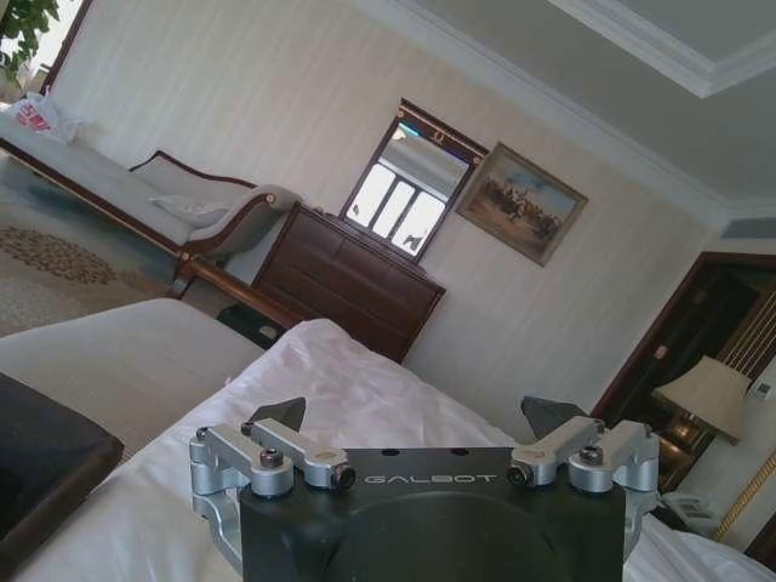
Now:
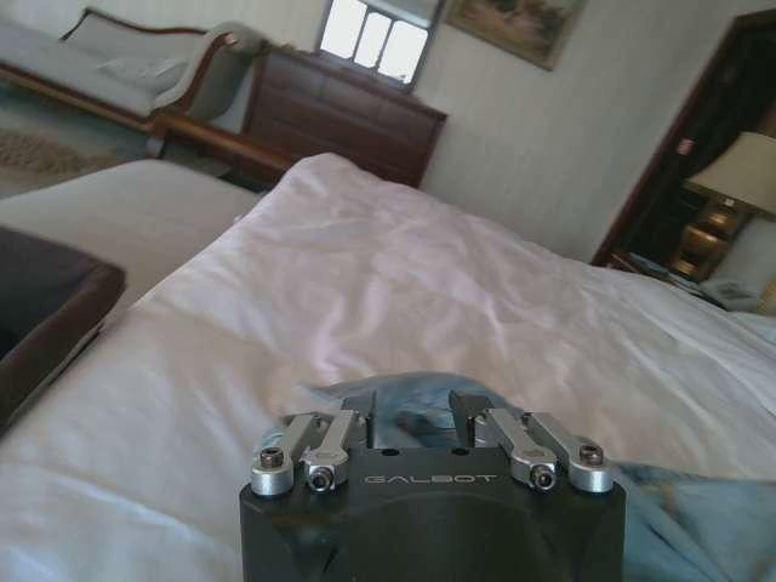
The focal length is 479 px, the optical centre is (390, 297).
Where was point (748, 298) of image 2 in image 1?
[708, 519]
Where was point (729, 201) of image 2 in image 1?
[691, 417]
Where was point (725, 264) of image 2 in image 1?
[689, 478]
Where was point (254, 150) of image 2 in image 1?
[262, 305]
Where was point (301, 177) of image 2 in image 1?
[293, 345]
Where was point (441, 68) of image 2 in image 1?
[447, 248]
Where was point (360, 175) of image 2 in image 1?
[348, 346]
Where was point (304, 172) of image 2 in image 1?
[297, 340]
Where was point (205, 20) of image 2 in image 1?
[253, 175]
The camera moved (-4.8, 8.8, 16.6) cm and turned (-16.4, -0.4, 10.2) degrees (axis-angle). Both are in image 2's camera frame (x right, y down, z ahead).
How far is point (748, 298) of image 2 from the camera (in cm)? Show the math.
Match in image 1: (708, 519)
Lens distortion: small
Corrected for the turn = (708, 519) rotated by (16.4, 0.4, -10.2) degrees = (711, 315)
Disparity in x = 711 − 748 = -37 px
Pixels from centre = 711 − 390 = 321 px
Depth = (focal length × move right − pixels from centre × move ahead) ÷ disparity = (479 × (-4.8) − 321 × 16.6) ÷ (-37) = (-2299.2 − 5328.6) ÷ (-37) = -7627.8 ÷ (-37) = 206.2 cm
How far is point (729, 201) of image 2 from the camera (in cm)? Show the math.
Match in image 1: (691, 417)
Lens distortion: small
Corrected for the turn = (691, 417) rotated by (16.4, 0.4, -10.2) degrees = (696, 224)
Disparity in x = 696 − 729 = -33 px
Pixels from centre = 696 − 390 = 306 px
Depth = (focal length × move right − pixels from centre × move ahead) ÷ disparity = (479 × (-4.8) − 306 × 16.6) ÷ (-33) = (-2299.2 − 5079.6) ÷ (-33) = -7378.8 ÷ (-33) = 223.6 cm
